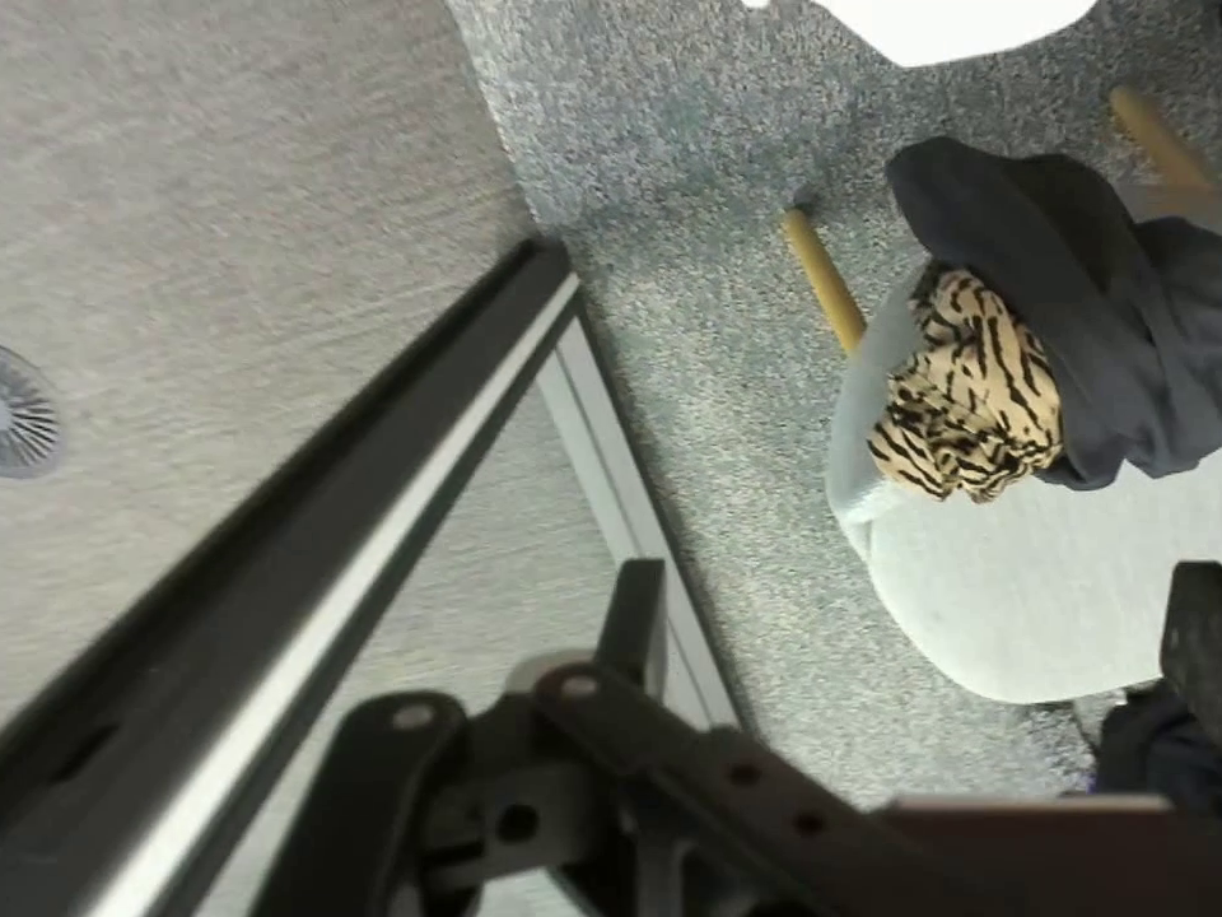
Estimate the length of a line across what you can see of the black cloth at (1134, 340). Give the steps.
True size ≈ 18.8 cm
Edges: (1038, 157), (1198, 461)
Apparent size = √((1198 - 1038)² + (461 - 157)²) = 344 px
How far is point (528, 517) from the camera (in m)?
1.404
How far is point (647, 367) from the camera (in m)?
1.308
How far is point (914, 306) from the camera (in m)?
0.499
